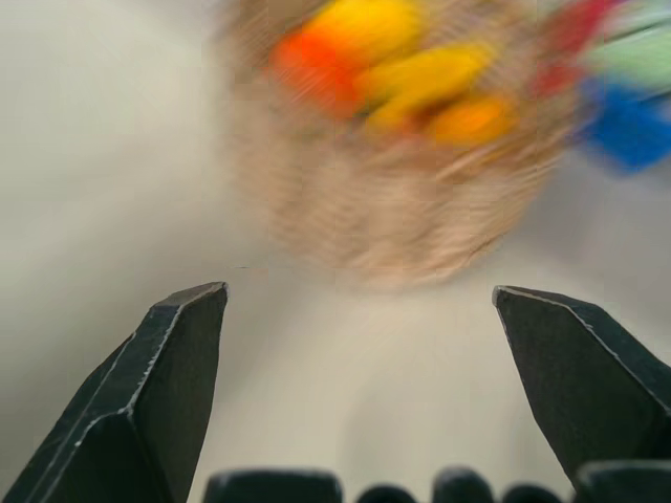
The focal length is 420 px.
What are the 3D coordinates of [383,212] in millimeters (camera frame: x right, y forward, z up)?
(25, 197, 18)

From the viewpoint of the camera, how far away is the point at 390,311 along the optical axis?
0.225 m

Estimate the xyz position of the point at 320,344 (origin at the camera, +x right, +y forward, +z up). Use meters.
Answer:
(-0.006, 0.214, -0.048)

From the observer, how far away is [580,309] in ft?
0.247

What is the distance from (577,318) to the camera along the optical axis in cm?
7.4

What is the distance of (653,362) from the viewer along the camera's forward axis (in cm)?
6.3

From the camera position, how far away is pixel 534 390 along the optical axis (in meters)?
0.087

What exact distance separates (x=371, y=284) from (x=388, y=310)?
1.8cm

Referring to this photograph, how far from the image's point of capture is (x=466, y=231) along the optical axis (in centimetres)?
20.2

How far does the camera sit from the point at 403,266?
0.759ft

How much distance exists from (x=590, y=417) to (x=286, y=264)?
0.177 m

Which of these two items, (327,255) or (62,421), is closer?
(62,421)

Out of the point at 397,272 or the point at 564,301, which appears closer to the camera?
the point at 564,301

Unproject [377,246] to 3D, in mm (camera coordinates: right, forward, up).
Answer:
(25, 222, 2)

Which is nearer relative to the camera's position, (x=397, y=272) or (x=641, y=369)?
(x=641, y=369)

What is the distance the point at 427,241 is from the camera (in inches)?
8.27

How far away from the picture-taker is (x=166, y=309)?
75mm

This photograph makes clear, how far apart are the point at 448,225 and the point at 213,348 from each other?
139 millimetres

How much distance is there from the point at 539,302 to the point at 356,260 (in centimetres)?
15.3

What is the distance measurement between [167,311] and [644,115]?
0.367 meters

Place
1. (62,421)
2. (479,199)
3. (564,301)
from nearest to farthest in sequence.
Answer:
(62,421)
(564,301)
(479,199)

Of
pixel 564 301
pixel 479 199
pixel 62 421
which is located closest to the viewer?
pixel 62 421

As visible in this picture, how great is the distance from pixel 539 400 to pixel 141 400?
0.076m
